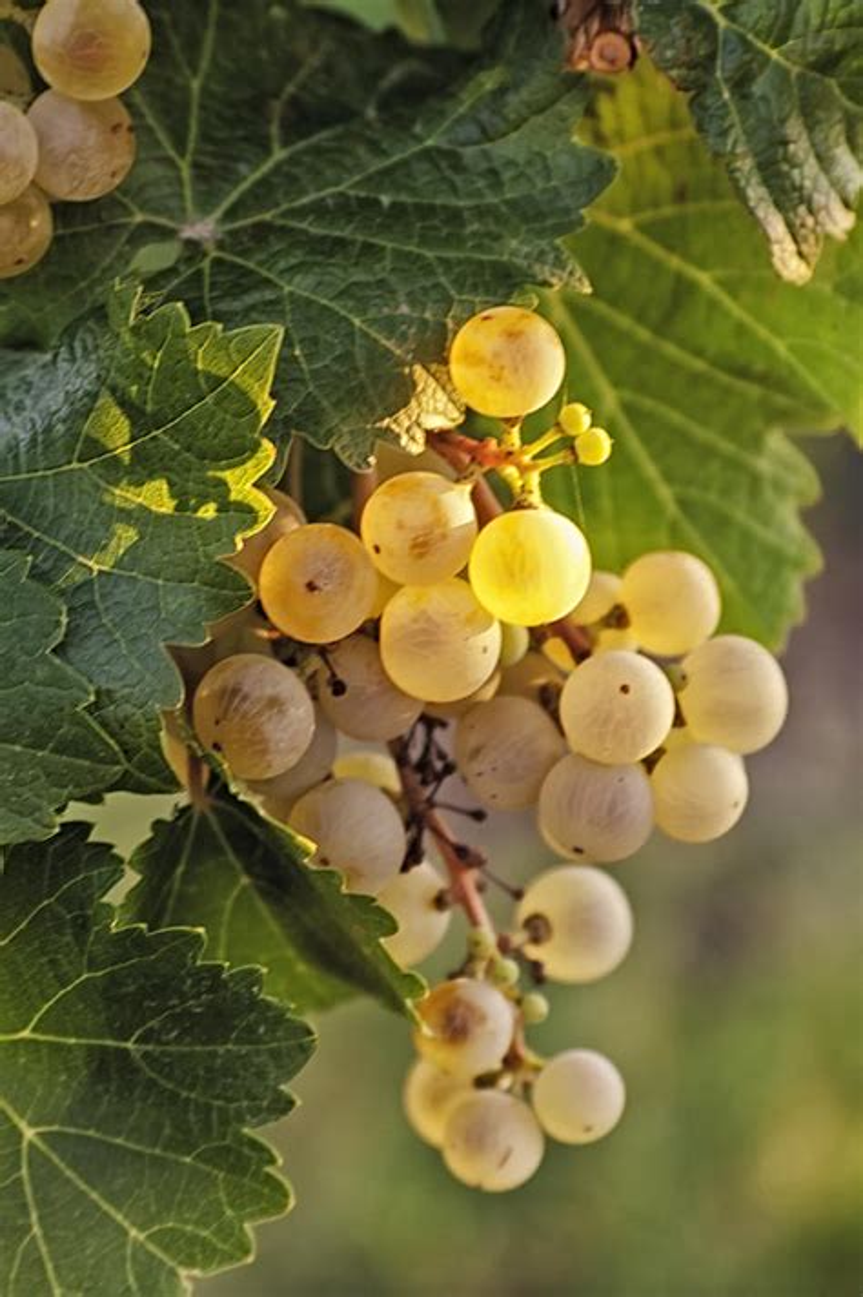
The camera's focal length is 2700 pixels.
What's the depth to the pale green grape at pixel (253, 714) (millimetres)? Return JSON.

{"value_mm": 347}

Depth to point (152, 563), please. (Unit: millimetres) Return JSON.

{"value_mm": 340}

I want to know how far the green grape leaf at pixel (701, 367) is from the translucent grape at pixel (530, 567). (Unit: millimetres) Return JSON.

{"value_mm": 105}

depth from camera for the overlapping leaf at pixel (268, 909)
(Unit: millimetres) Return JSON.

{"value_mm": 390}

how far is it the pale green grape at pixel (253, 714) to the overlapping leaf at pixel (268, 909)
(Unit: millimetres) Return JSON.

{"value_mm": 53}

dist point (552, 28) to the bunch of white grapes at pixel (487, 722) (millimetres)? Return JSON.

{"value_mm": 99}

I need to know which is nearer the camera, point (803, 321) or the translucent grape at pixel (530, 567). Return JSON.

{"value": "translucent grape at pixel (530, 567)"}

